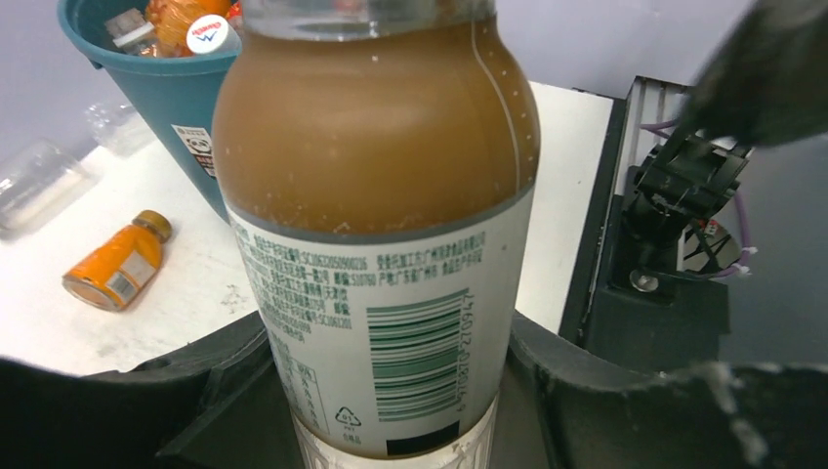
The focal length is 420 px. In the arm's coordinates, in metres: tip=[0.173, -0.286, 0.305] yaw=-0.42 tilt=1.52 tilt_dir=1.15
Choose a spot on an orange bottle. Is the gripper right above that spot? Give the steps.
Orange bottle: at (107, 278)
Where the gripper would land: (409, 447)
Error right in the image ~ -0.320 m
Error up in the image ~ 0.147 m
Image right, in the arm's axes = (cos(yaw), sin(yaw)) = (cos(-0.42), sin(-0.42)) = (0.913, -0.408)
Image up, in the arm's axes = (-sin(yaw), cos(yaw)) = (0.408, 0.913)
Move = error right * image right + error up * image up = -0.320 * (0.913, -0.408) + 0.147 * (0.408, 0.913) = (-0.232, 0.265) m
New position = tip + move = (0.173, -0.286) + (-0.232, 0.265) = (-0.059, -0.021) m
Length of the move = sqrt((-0.232)**2 + 0.265**2) = 0.352 m
Lined up (within 0.02 m)? 0.352 >= 0.02, so no
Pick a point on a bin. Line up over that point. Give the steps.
Bin: at (171, 87)
Where the gripper would land: (409, 447)
Error right in the image ~ -0.167 m
Error up in the image ~ 0.183 m
Image right, in the arm's axes = (cos(yaw), sin(yaw)) = (cos(-0.42), sin(-0.42)) = (0.913, -0.408)
Image up, in the arm's axes = (-sin(yaw), cos(yaw)) = (0.408, 0.913)
Move = error right * image right + error up * image up = -0.167 * (0.913, -0.408) + 0.183 * (0.408, 0.913) = (-0.078, 0.235) m
New position = tip + move = (0.173, -0.286) + (-0.078, 0.235) = (0.095, -0.051) m
Length of the move = sqrt((-0.078)**2 + 0.235**2) = 0.248 m
Lined up to begin with (within 0.02 m)? 0.248 >= 0.02, so no
